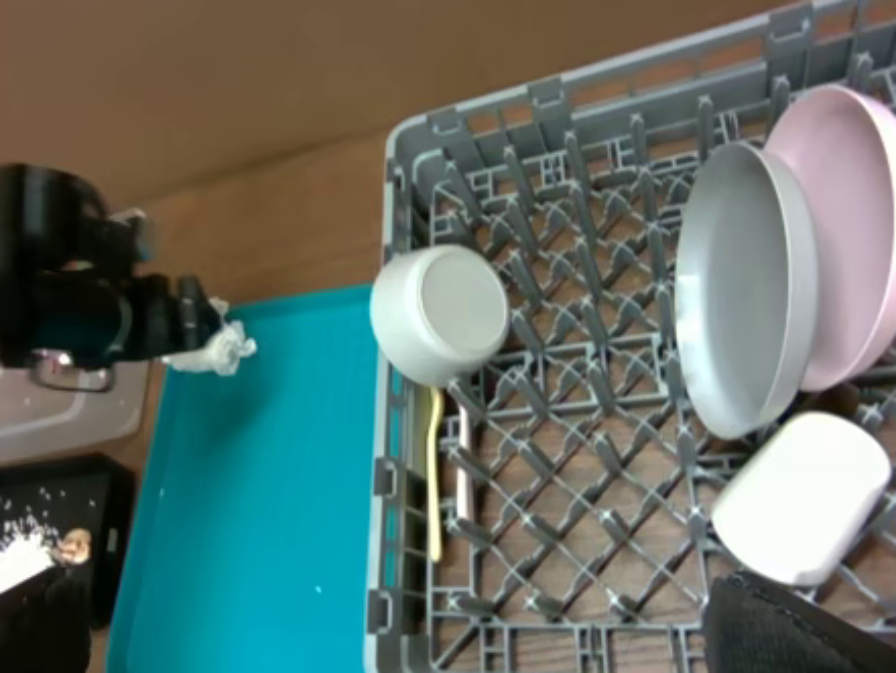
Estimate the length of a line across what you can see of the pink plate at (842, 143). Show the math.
Real size ≈ 16.3 cm
Opposite edges: (831, 85), (873, 361)
Apparent size = √((873 - 831)² + (361 - 85)²) = 279 px
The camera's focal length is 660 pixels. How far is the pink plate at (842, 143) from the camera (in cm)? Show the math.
Distance = focal length · real size / apparent size = 660 · 16.3 / 279 = 38.6 cm
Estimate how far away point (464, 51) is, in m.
0.679
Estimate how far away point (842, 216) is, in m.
0.394
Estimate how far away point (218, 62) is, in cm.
70.8
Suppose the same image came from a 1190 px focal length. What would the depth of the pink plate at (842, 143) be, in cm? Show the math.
Distance = focal length · real size / apparent size = 1190 · 16.3 / 279 = 69.5 cm
